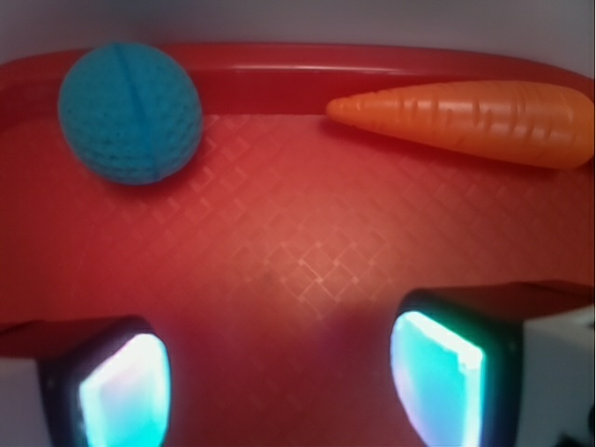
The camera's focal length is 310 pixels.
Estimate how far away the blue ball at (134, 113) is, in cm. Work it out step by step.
Actual size ≈ 4.0 cm
Opposite edges: (59, 113), (201, 113)
Size in the image = 201 − 59 = 142 px
Depth = focal length × actual size ÷ size in the image = 310 × 4.0 ÷ 142 = 8.7 cm
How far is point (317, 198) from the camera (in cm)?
10.5
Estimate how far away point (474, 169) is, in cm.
10.7
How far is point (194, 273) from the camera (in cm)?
9.9
